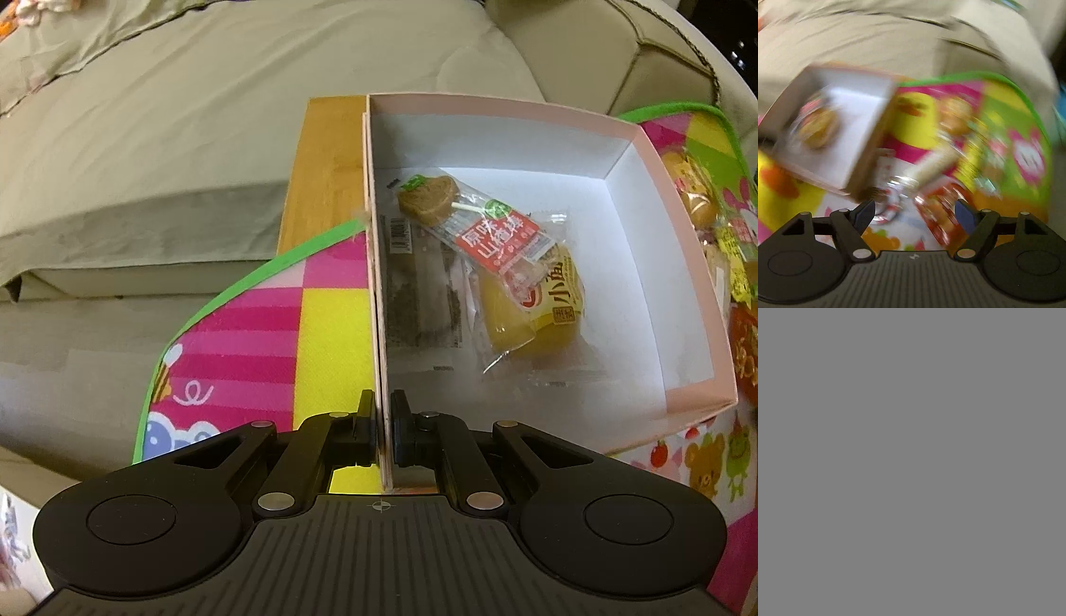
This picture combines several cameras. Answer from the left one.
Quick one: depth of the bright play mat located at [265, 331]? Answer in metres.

0.191 m

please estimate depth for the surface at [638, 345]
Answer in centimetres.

18.6 cm

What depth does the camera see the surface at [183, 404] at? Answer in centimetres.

17.4 cm

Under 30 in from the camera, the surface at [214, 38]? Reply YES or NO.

YES

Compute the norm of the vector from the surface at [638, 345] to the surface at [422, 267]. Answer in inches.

6.1 in

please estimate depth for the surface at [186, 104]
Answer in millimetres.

336 mm

